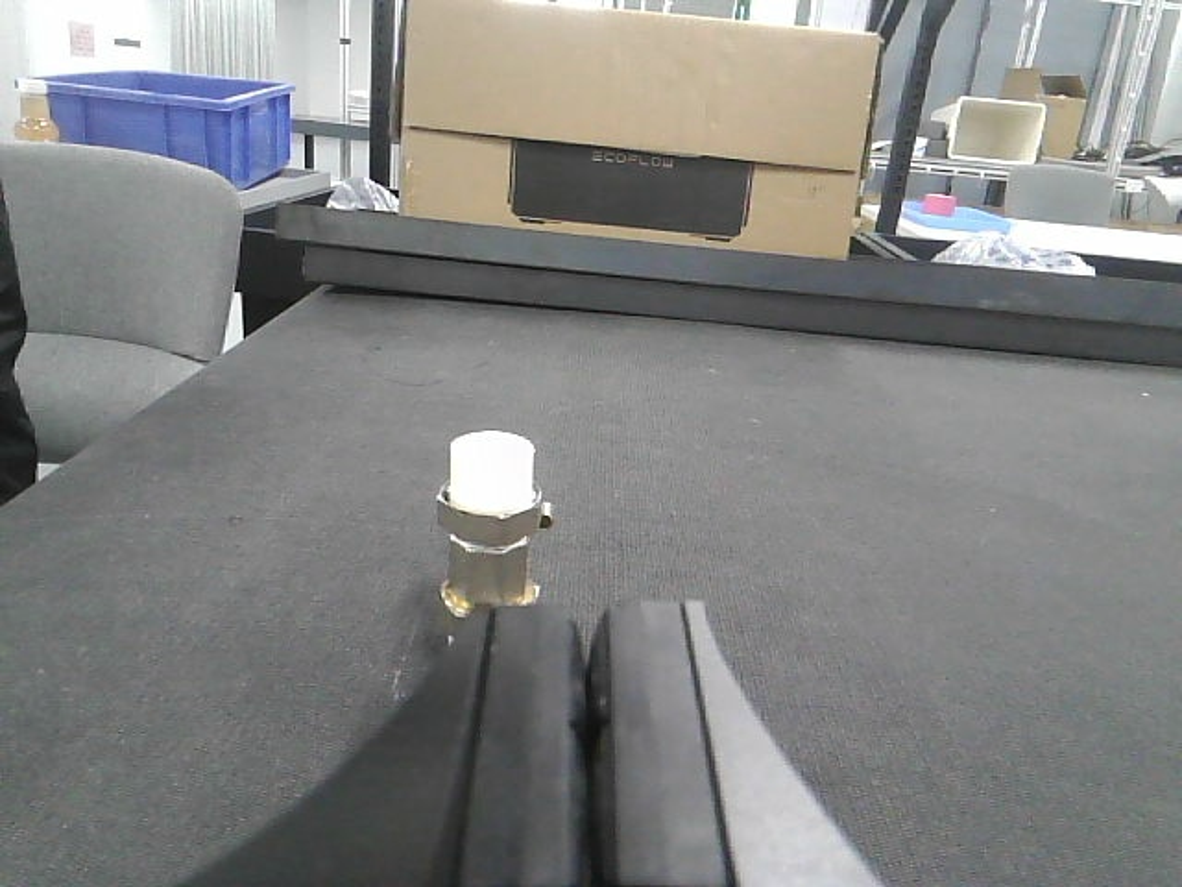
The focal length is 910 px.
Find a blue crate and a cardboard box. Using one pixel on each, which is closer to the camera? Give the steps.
Blue crate: pixel (168, 121), depth ≈ 134.7 cm
Cardboard box: pixel (638, 121), depth ≈ 85.1 cm
Compare the depths: 85.1 < 134.7
Answer: cardboard box
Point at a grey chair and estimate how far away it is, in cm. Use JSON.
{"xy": [111, 278], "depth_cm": 113.6}
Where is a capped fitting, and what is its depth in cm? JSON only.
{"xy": [494, 527], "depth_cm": 34.9}
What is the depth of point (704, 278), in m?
0.875
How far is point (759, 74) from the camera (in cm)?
84.3
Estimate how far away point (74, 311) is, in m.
1.154
